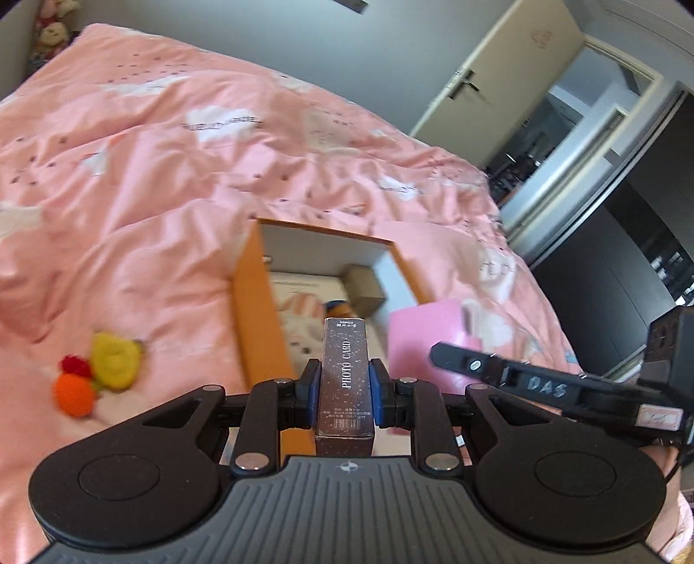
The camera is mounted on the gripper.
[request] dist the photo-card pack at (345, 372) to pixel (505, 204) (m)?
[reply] about 3.827 metres
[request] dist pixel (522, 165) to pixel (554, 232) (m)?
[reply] about 2.727 metres
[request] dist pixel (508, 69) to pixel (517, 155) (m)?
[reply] about 2.861 metres
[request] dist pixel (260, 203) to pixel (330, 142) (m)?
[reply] about 0.468 metres
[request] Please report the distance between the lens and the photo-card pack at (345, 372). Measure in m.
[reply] about 0.135 metres
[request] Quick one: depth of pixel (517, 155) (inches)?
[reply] about 160.5 inches
